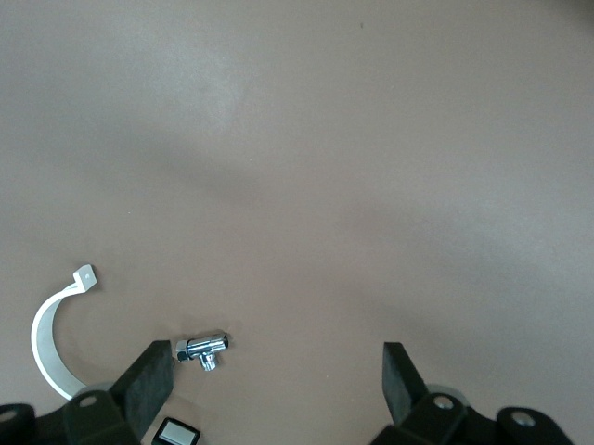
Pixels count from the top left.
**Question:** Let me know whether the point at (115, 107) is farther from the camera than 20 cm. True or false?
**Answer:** True

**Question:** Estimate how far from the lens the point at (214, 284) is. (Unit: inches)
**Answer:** 16.4 in or so.

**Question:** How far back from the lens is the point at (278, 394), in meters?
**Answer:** It's 0.438 m away.

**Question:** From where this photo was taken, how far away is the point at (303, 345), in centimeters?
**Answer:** 42.3 cm or so.

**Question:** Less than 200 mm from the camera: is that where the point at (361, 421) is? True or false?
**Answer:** False

